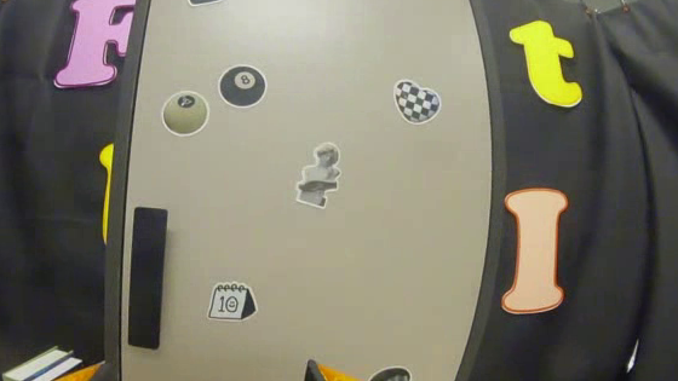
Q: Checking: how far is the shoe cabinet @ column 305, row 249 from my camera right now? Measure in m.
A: 0.352
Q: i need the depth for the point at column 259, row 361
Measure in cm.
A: 34.4
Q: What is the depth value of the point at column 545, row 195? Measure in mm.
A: 798
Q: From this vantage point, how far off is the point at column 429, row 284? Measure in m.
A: 0.368
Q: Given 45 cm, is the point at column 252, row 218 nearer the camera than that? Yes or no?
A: Yes
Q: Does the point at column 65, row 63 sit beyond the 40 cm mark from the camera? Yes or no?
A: Yes
